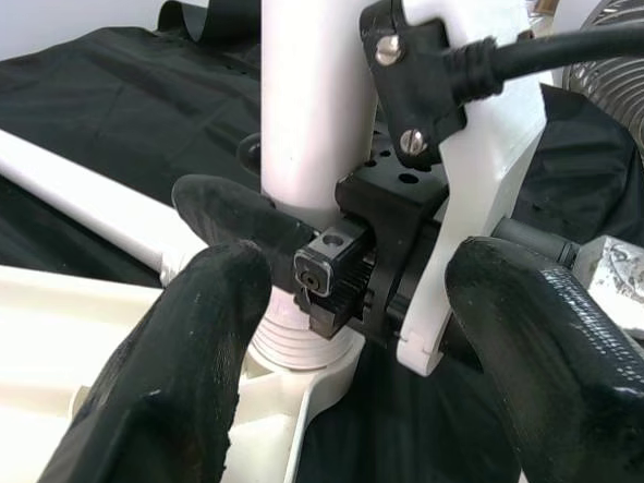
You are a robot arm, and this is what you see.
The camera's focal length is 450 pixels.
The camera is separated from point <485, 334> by 3.3 inches.
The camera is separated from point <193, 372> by 2.4 inches.
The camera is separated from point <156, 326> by 2.6 inches.
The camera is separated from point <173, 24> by 23.5 inches.
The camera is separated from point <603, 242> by 4.4 inches.
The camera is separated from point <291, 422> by 8.0 inches.
